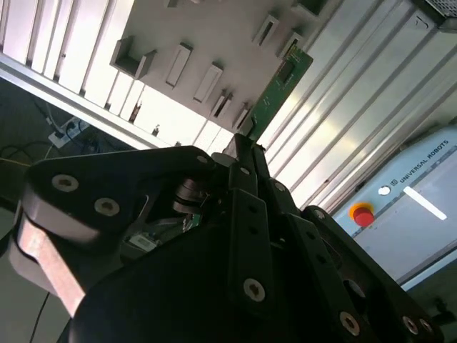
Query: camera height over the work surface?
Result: 0.398 m
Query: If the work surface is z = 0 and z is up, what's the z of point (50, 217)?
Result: 0.348 m
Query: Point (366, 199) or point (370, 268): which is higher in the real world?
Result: point (370, 268)
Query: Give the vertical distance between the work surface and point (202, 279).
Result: 0.353 m
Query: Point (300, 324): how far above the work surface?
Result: 0.356 m
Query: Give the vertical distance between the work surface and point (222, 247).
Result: 0.340 m
